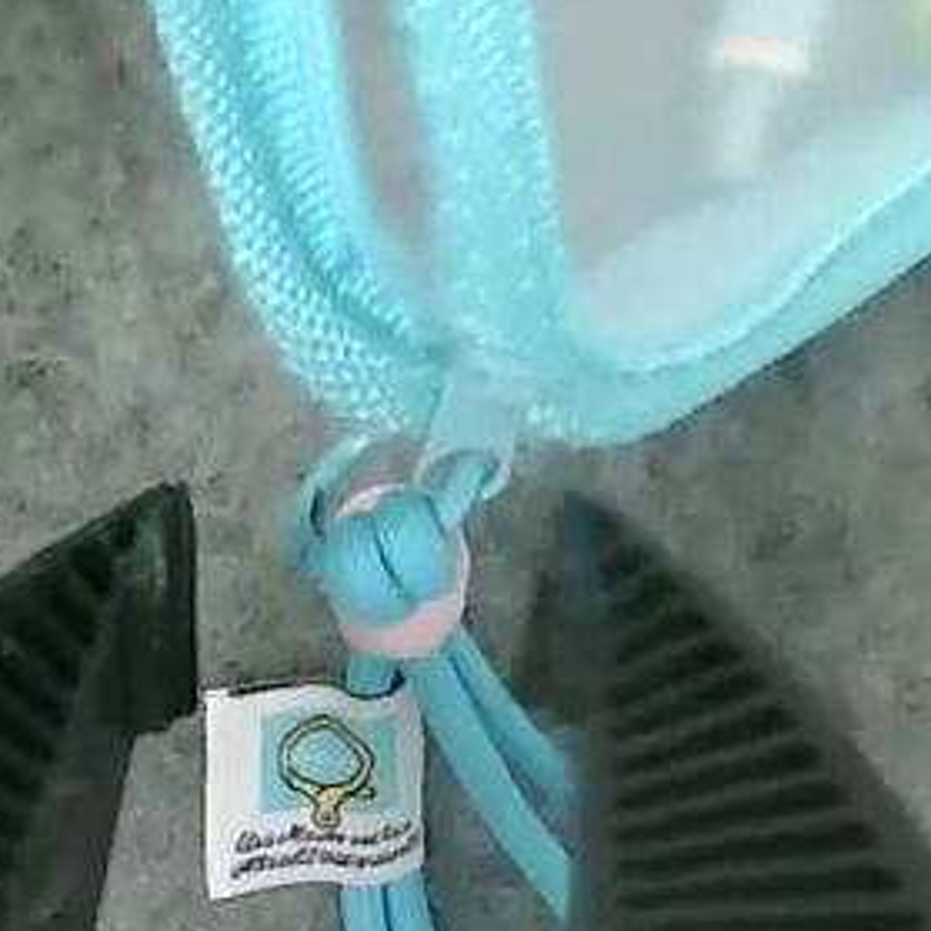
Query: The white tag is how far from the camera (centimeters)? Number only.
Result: 19.8
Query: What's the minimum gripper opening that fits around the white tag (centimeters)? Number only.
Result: 2.8
